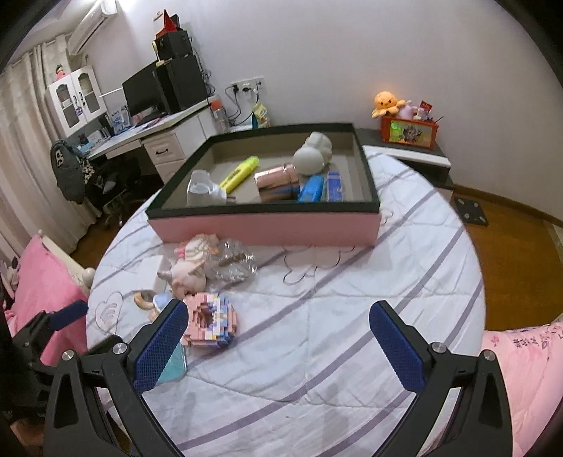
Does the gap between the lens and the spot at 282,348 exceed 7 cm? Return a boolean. True
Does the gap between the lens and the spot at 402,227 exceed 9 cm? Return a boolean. True
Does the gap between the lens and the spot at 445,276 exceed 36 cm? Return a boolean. False
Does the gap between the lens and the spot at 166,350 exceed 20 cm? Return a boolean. False
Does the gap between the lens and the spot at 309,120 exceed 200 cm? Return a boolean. False
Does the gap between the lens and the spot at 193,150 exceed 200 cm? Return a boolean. False
